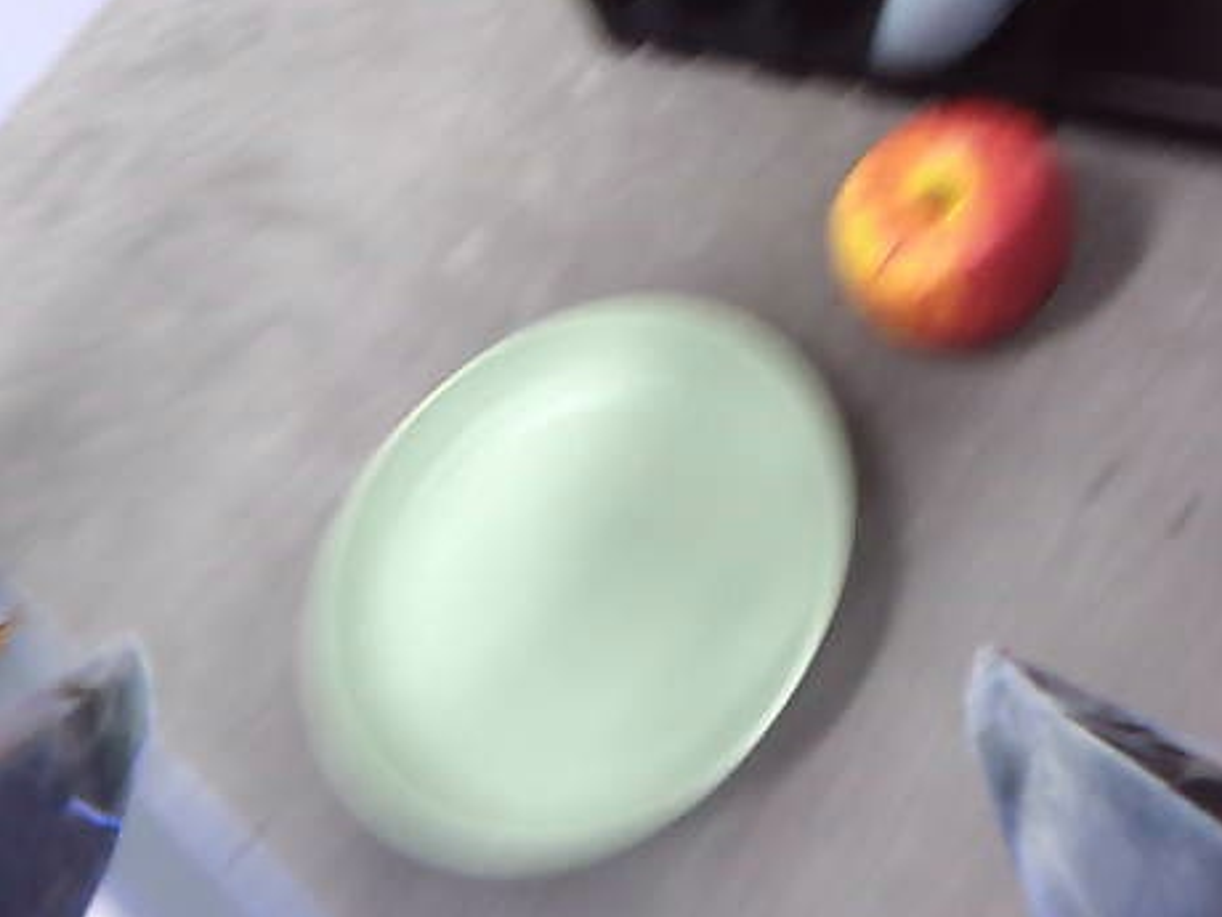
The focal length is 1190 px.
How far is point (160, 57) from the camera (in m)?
0.751
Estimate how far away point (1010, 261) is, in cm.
36.4
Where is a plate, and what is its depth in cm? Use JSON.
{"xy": [588, 575], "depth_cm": 43.1}
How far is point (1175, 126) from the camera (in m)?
0.399
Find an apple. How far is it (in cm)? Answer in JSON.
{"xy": [952, 221], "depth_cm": 36.4}
